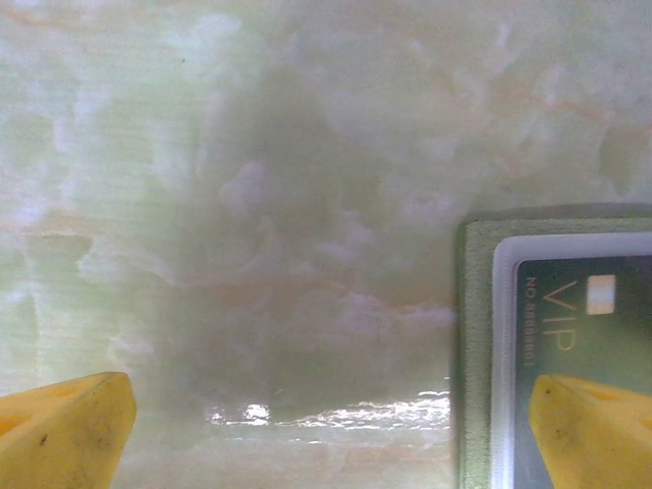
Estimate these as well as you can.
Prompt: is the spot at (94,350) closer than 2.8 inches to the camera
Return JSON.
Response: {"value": false}

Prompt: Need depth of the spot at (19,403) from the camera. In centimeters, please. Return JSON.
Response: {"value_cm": 7.4}

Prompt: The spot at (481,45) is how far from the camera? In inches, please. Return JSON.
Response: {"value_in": 4.4}

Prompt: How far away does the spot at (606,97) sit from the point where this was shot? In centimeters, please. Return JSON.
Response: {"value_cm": 11.8}

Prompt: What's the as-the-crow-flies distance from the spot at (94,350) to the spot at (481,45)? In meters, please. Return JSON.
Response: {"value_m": 0.135}

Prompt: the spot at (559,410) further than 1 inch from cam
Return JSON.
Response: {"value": true}

